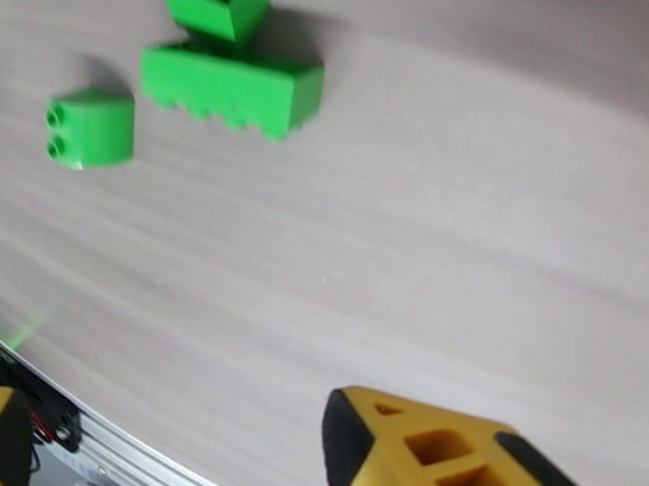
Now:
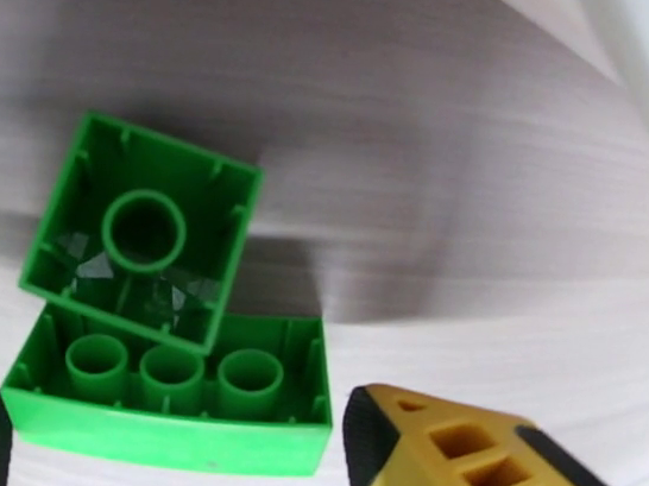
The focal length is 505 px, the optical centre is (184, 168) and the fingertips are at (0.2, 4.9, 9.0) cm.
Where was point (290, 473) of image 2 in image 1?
[272, 134]
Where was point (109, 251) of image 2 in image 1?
out of view
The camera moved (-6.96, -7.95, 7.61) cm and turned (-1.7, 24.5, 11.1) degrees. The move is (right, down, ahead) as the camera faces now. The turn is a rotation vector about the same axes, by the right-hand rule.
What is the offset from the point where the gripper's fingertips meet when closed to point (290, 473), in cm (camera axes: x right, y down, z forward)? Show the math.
Same point in image 1: (272, 134)
Lens distortion: too large to triangulate
Estimated depth: about 8.6 cm
Right of the camera: about 2.2 cm
Down from the camera: about 6.2 cm
Offset = (right, down, depth) - fingertips = (2.2, 6.2, 8.6) - (0.2, 4.9, 9.0) = (2.0, 1.3, -0.4) cm
Would the fingertips close on that exact spot? yes
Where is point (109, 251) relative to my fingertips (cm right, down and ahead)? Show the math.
Same point in image 1: out of view, so can't triangulate
Estimated depth: about 7.7 cm
Right of the camera = (x - centre x) * depth / focal length = (109 - 184) * 7.7 / 505 = -1.1 cm
Down from the camera = (y - centre y) * depth / focal length = (251 - 168) * 7.7 / 505 = 1.3 cm
Offset = (right, down, depth) - fingertips = (-1.1, 1.3, 7.7) - (0.2, 4.9, 9.0) = (-1.3, -3.6, -1.3) cm
Would the fingertips close on that exact spot? no
